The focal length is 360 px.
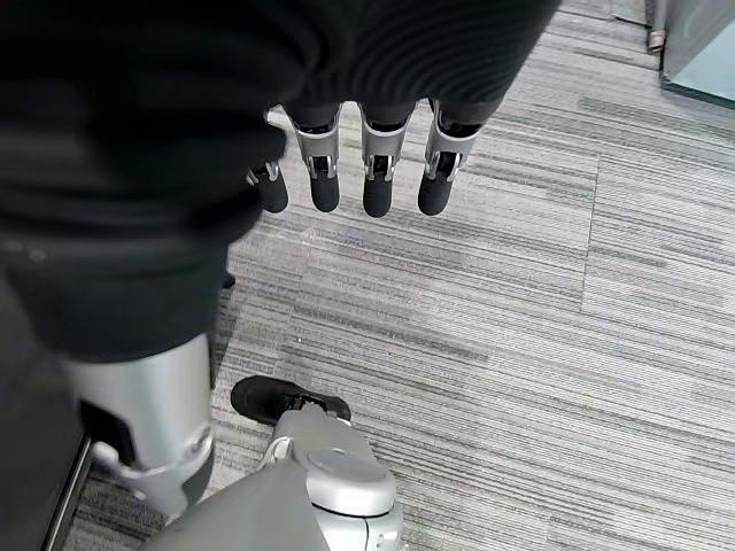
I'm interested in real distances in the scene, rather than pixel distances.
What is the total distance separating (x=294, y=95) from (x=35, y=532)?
0.41 metres

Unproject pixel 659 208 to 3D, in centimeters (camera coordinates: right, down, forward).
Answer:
(51.6, -13.8, 60.2)

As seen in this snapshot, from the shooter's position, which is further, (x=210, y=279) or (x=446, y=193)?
(x=446, y=193)

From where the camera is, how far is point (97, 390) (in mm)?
66

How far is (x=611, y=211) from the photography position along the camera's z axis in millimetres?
606

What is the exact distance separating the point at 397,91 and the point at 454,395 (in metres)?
0.54

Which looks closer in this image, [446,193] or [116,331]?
[116,331]

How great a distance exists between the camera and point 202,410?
0.274 ft

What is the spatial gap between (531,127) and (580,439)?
52.1 centimetres

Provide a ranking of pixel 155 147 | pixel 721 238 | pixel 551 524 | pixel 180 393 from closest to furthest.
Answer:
pixel 155 147 → pixel 180 393 → pixel 551 524 → pixel 721 238

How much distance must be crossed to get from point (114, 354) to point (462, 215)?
0.62 m

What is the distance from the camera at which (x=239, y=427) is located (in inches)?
22.03

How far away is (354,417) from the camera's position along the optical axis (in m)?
0.55

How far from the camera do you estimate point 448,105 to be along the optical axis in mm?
96

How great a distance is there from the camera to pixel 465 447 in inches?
21.06

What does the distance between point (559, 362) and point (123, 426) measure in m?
0.61

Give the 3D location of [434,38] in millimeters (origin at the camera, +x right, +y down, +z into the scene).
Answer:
(16, -48, 69)

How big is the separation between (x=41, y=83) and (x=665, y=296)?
2.466 ft

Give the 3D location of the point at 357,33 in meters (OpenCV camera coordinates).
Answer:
(0.001, -0.046, 0.065)

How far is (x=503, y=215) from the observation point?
614 mm

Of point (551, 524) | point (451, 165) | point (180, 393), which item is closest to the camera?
point (180, 393)

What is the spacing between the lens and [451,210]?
0.62m
